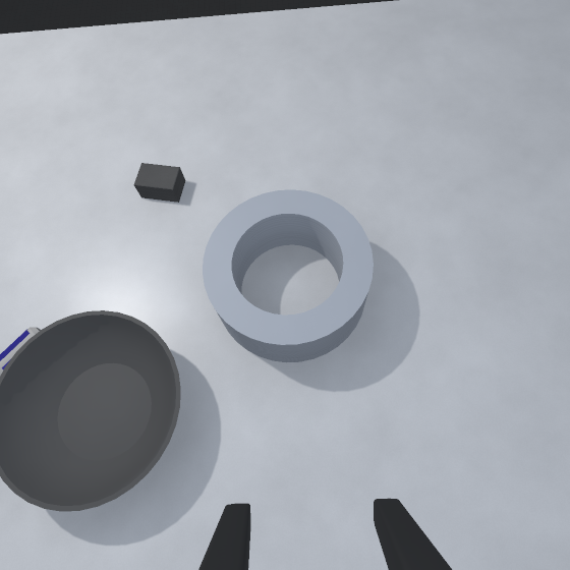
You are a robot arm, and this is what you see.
Can you tell how far the surface at (x=463, y=244) is from the camera? Use cm. Number only. 36.8
the depth at the block @ (x=160, y=182)? Use cm. Number only. 38.4
Is the surface at (x=522, y=396) or is the surface at (x=250, y=61) the farther one from the camera? surface at (x=250, y=61)
Say how much deeper the surface at (x=463, y=29) sits than the surface at (x=297, y=432). Use cm. Number only. 13.6
depth from camera for the bowl @ (x=86, y=410)
Use cm. Number only. 33.1
How far back from the lens is the surface at (x=442, y=316)? Use cm. Number only. 34.7
How far off is the surface at (x=357, y=445) from whoever took this picture? Use cm. Number only. 31.5
